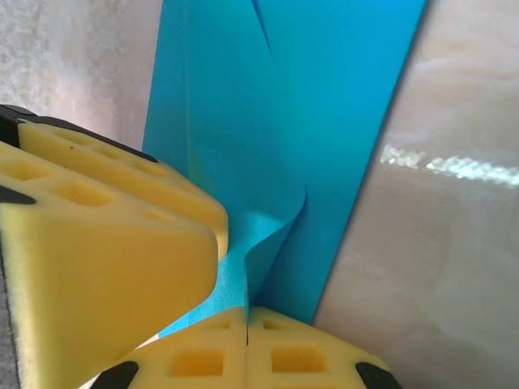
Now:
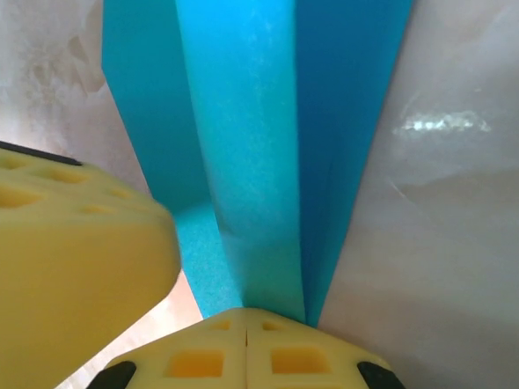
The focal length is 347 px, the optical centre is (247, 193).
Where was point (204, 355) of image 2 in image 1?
on the gripper
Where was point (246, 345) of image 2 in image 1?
on the gripper
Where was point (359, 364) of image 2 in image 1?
on the gripper
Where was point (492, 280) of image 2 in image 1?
out of view
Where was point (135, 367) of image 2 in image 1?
on the gripper
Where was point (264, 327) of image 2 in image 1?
on the gripper
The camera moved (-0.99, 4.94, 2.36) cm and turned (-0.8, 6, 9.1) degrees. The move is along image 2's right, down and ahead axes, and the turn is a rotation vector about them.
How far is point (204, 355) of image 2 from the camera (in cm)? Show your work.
Same point in image 1: it moves with the camera, so can't triangulate
Depth by eye ≈ 7.0 cm
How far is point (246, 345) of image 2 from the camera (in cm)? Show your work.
Same point in image 1: it moves with the camera, so can't triangulate
Depth by eye ≈ 7.0 cm
